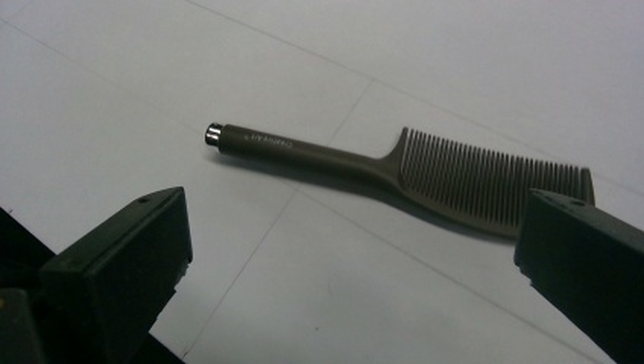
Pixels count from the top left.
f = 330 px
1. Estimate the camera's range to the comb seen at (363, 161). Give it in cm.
The depth of the comb seen at (363, 161) is 18.4 cm.
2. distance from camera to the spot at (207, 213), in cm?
The camera is separated from the spot at (207, 213) by 19.7 cm.
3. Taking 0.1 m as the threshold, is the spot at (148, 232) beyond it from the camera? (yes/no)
No.
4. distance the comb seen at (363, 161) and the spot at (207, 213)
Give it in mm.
The distance of the comb seen at (363, 161) from the spot at (207, 213) is about 98 mm.
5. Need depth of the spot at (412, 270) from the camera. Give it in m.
The spot at (412, 270) is at a depth of 0.173 m.
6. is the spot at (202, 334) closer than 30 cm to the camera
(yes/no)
Yes.
